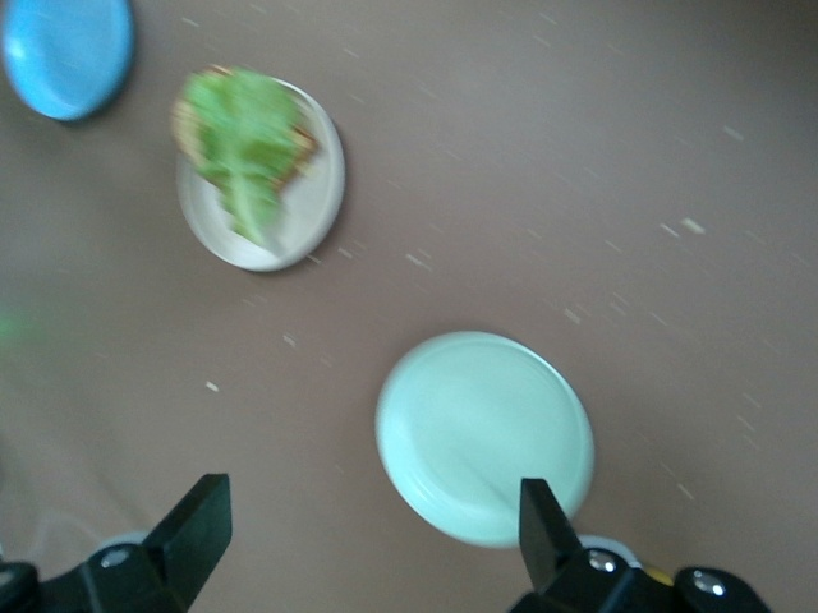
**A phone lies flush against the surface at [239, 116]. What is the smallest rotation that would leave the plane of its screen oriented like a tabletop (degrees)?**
Approximately 9 deg

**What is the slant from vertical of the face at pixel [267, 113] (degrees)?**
Approximately 59 deg

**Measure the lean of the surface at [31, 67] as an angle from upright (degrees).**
Approximately 58 deg

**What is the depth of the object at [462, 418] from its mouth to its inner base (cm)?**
Approximately 2 cm

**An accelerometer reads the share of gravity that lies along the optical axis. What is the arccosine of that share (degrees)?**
Approximately 20 deg

